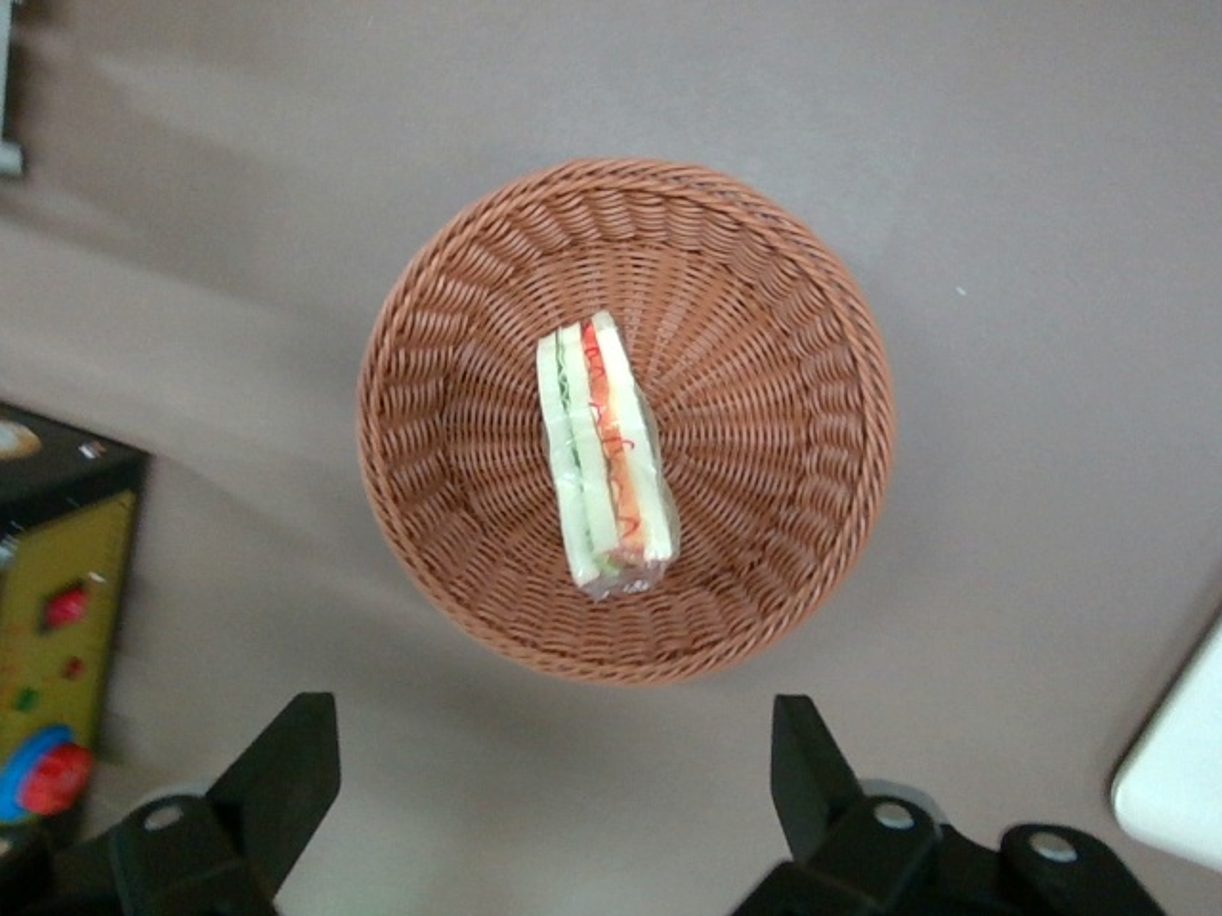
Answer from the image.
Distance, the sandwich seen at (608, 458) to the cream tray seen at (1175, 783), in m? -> Around 0.452 m.
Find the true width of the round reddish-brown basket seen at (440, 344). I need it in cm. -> Around 29.4 cm.
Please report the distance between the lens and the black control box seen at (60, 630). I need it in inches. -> Around 17.3 in.
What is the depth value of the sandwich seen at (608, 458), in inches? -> Around 14.4 in.
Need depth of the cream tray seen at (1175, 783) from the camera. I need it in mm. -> Around 492 mm.
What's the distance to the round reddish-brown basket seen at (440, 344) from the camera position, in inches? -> Around 17.0 in.
